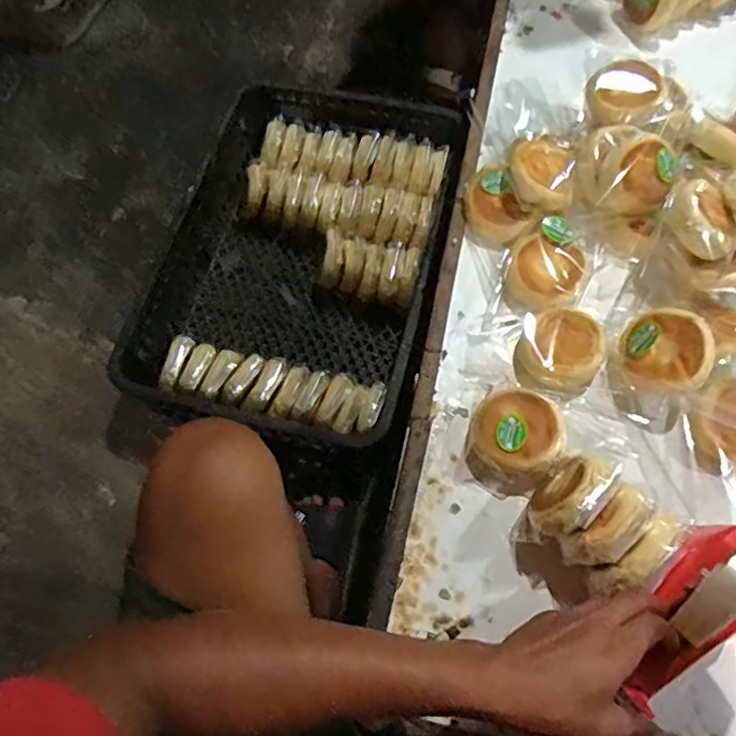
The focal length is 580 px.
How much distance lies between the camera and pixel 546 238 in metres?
0.681

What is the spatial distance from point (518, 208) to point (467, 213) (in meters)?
0.062

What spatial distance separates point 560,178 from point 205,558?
54.5 centimetres

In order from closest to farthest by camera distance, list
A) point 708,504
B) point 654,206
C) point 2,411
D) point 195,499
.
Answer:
point 195,499 → point 708,504 → point 654,206 → point 2,411

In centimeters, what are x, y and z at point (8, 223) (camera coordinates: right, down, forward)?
(-67.8, -27.2, 109.1)

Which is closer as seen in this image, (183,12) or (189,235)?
(189,235)

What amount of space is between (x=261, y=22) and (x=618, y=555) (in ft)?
4.584

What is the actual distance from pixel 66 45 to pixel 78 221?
40.0cm

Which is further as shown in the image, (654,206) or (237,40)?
(237,40)

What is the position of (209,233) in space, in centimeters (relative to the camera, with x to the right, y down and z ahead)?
(-28.3, -24.0, 103.5)

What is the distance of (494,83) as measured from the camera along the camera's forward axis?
0.822 meters

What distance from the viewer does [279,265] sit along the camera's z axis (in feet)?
3.418

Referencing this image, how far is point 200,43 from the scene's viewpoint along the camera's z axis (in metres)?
1.337

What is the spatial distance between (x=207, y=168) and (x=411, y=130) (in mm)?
359

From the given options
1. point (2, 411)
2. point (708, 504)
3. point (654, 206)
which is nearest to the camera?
point (708, 504)

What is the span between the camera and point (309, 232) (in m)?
1.002

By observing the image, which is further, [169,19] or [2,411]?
[169,19]

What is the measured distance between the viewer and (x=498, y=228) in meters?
0.703

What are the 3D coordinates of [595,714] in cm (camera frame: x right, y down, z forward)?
(15.1, 22.9, 38.2)

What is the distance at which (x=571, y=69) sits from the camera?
788mm

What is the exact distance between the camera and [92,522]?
0.879m

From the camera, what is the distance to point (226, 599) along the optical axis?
0.409 meters

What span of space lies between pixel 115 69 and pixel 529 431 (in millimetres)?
1273
